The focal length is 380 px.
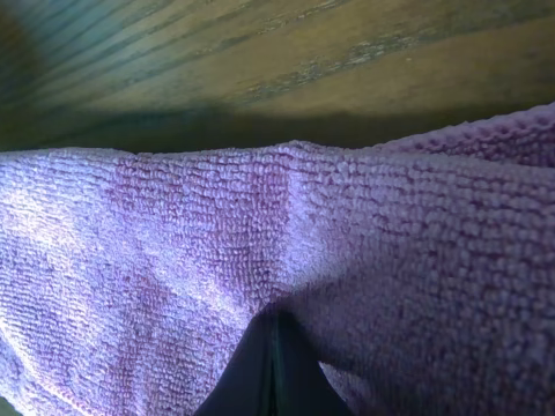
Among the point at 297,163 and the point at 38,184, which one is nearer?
the point at 297,163

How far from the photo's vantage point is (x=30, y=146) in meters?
0.175

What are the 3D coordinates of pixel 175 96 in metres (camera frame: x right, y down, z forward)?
(-0.033, -0.035, 0.118)

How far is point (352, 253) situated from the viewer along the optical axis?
0.074 m

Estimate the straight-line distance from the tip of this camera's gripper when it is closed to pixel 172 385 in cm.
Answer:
3.3

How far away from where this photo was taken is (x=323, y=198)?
3.02 inches

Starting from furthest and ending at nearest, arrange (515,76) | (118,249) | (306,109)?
(118,249), (306,109), (515,76)

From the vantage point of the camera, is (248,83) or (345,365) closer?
(345,365)

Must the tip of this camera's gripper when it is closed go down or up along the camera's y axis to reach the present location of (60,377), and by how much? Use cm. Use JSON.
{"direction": "down", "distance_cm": 2.4}

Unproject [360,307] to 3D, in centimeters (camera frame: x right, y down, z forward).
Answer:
(1.6, 2.0, 7.5)

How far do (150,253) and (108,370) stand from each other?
1.73 inches

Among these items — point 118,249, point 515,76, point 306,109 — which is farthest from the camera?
point 118,249

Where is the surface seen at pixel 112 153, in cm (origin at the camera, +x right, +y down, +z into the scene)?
(-5.1, -1.7, 11.4)

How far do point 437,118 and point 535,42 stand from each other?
0.78 inches

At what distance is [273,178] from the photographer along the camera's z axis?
0.084 metres

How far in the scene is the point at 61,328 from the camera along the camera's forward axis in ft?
0.427

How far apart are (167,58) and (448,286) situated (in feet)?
0.341

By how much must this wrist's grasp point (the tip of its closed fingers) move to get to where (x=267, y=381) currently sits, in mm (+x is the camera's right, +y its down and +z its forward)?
(1, -4, -29)

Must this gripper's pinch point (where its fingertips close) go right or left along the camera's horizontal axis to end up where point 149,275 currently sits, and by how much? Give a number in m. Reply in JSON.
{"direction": "left", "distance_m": 0.035}

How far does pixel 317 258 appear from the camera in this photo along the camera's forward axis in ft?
0.257

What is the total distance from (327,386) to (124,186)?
78 millimetres

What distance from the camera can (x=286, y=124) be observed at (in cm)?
9.6

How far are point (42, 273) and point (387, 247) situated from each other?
12.6cm

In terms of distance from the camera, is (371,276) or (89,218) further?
(89,218)

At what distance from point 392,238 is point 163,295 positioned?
0.070m

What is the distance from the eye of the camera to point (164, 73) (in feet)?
0.393

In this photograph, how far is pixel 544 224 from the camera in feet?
0.193
